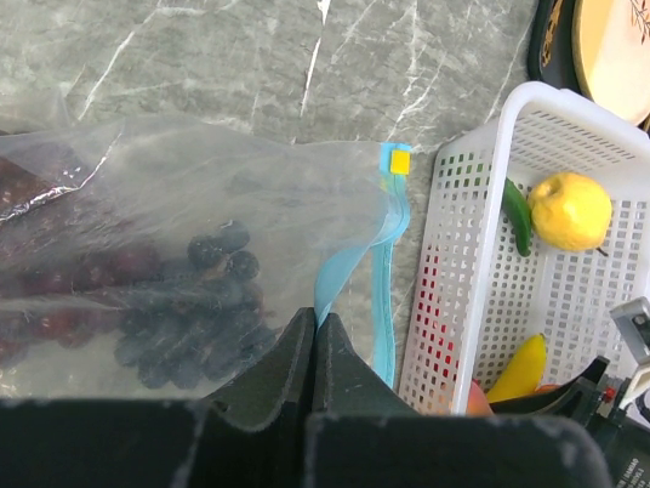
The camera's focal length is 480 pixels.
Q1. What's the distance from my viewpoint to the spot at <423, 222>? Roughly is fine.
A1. about 43 cm

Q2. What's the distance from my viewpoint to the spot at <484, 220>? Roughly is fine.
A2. about 32 cm

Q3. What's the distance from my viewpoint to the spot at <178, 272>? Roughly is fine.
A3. about 32 cm

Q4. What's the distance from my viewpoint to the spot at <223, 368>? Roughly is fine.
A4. about 35 cm

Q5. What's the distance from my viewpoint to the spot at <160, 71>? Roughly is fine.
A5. about 30 cm

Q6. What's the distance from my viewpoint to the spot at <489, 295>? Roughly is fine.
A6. about 48 cm

